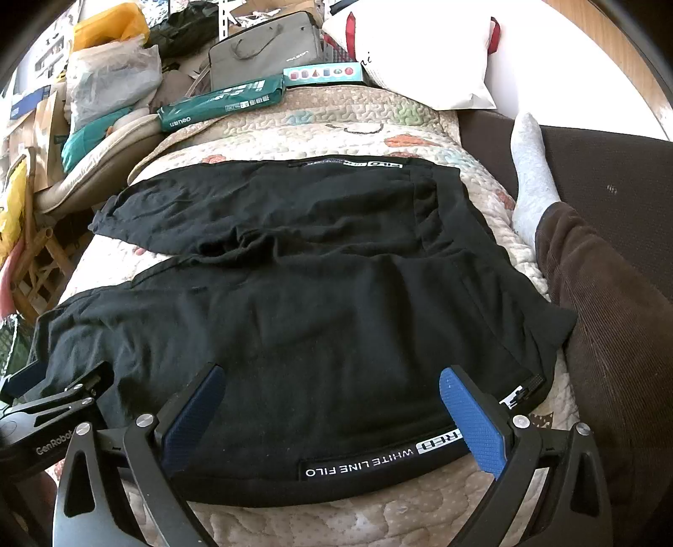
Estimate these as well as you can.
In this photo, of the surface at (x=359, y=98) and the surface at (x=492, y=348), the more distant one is the surface at (x=359, y=98).
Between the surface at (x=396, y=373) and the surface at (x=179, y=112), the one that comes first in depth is the surface at (x=396, y=373).
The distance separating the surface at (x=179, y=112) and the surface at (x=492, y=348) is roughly 29 in.
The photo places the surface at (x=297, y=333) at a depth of 6 in.
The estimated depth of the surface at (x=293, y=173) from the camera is 12 in.
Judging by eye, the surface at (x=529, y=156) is 9 in from the camera.
